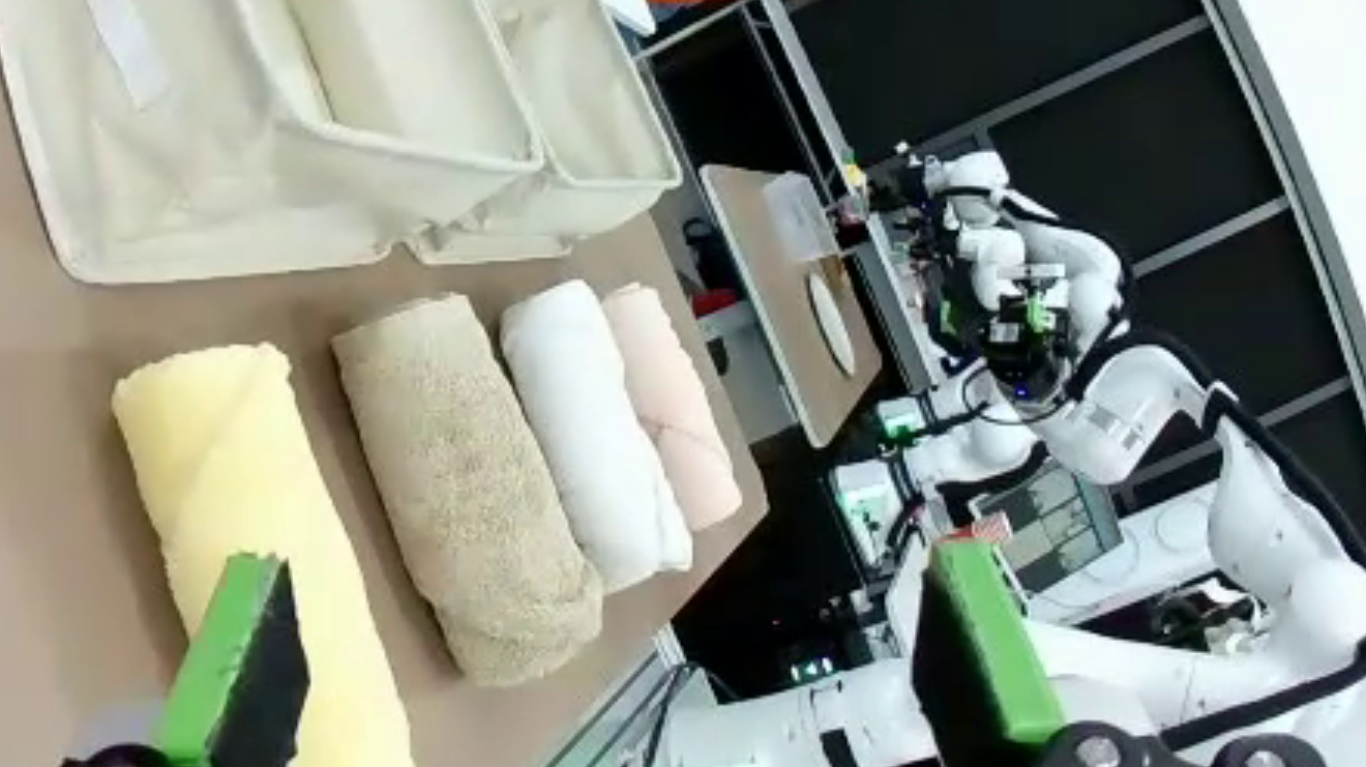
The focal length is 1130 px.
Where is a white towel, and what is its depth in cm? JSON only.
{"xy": [560, 352], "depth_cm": 77.7}
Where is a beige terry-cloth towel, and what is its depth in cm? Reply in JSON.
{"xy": [498, 569], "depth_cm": 55.9}
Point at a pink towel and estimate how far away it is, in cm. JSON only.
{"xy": [665, 386], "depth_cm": 93.0}
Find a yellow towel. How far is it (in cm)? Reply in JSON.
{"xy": [231, 479], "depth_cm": 41.7}
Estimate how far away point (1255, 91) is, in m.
3.616
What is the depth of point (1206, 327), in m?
3.913
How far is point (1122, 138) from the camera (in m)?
3.951
